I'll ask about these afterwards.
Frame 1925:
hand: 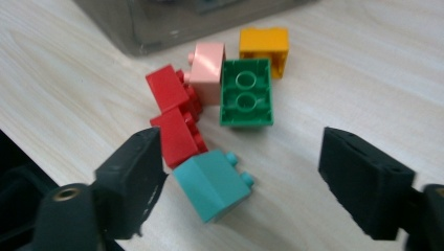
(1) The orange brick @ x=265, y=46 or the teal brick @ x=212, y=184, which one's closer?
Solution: the teal brick
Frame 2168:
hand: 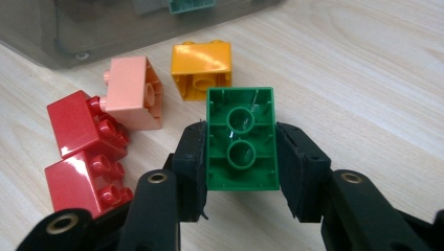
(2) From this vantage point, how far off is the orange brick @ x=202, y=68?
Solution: 4.6 inches
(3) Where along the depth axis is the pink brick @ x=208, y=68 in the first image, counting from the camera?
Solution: 5.7 inches
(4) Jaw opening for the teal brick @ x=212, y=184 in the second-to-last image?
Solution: 1.2 inches
